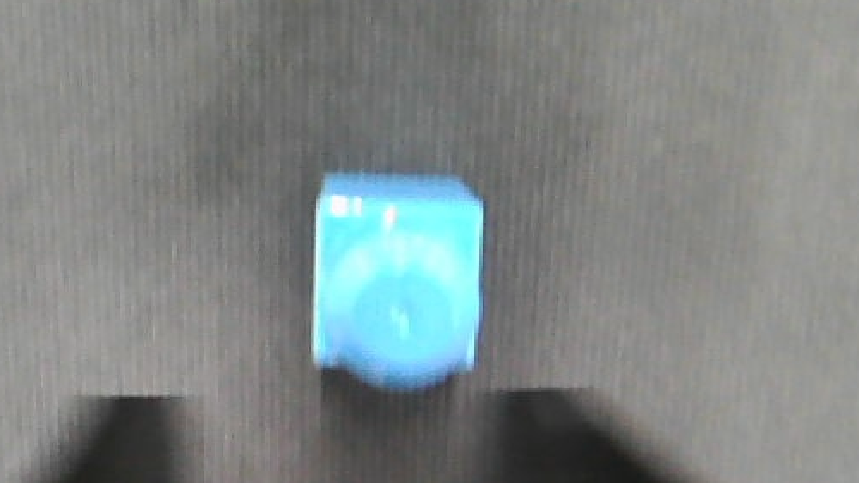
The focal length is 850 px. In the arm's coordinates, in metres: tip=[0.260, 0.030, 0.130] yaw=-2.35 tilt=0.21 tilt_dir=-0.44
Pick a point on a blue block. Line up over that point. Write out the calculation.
Blue block: pixel (397, 238)
Where the gripper would land: (342, 365)
Offset right in the picture ~ 0.009 m
Offset up in the picture ~ 0.022 m
Picture right, in the arm's axes = (cos(yaw), sin(yaw)) = (cos(-2.35), sin(-2.35)) = (-0.703, -0.711)
Picture up, in the arm's axes = (-sin(yaw), cos(yaw)) = (0.711, -0.703)
Move = offset right * picture right + offset up * picture up = 0.009 * (-0.703, -0.711) + 0.022 * (0.711, -0.703) = (0.009, -0.022) m
Goal = tip + move = (0.260, 0.030) + (0.009, -0.022) = (0.269, 0.008) m
Distance to move = sqrt(0.009**2 + (-0.022)**2) = 0.024 m
Lined up before the move (within 0.02 m)? 0.024 >= 0.02, so no
